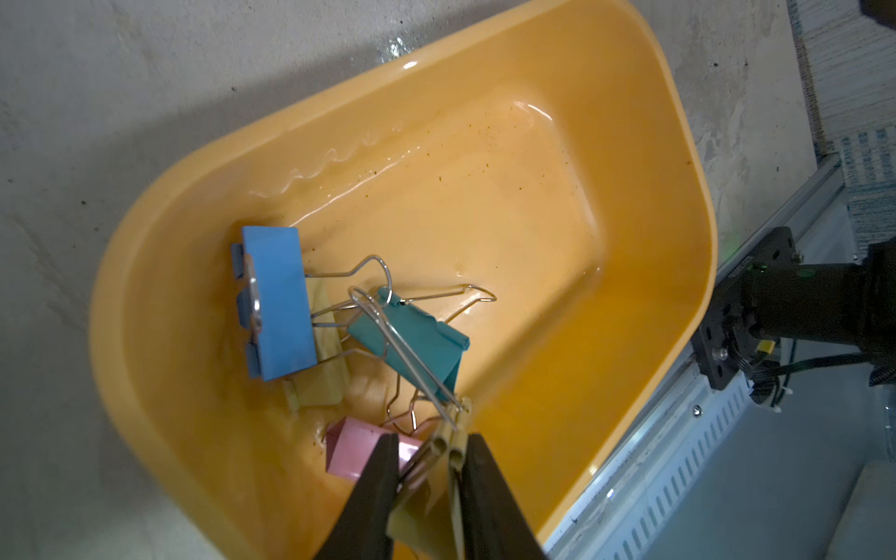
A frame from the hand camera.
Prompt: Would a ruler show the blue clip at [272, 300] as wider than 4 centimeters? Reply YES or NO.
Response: NO

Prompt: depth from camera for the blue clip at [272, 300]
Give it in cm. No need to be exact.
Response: 11

